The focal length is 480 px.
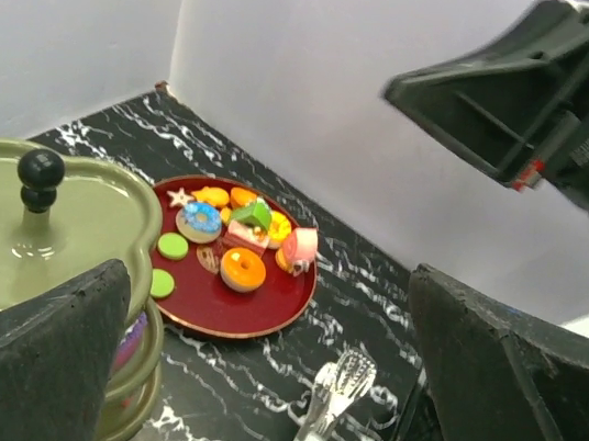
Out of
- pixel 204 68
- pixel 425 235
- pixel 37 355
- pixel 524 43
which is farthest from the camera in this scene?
pixel 204 68

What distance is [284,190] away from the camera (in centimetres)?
90.1

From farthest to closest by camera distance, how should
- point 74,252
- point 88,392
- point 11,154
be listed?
point 11,154
point 74,252
point 88,392

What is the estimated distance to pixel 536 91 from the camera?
0.258m

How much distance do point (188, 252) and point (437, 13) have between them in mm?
504

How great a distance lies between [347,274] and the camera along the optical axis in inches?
32.02

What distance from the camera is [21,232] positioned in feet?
1.115

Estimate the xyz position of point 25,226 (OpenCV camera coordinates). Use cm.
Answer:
(-19.5, 0.4, 33.5)

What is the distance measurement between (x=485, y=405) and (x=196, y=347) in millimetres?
555

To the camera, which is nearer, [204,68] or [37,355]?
[37,355]

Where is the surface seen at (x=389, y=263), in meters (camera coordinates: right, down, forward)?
(0.172, 0.079, 0.874)

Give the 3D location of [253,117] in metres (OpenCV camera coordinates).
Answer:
(-0.082, -0.204, 0.938)

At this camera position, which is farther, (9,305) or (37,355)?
(9,305)

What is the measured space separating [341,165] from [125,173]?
533 mm

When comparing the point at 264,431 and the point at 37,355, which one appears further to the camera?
the point at 264,431

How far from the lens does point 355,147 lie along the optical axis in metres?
0.857

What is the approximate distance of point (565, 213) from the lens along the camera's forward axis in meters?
0.737

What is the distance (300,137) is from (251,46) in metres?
0.190

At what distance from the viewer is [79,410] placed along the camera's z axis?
0.358ft

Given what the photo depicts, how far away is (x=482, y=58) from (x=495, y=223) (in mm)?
599

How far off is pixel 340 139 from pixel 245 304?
1.171 ft

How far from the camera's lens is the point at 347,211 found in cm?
91.4

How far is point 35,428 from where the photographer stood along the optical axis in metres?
0.089
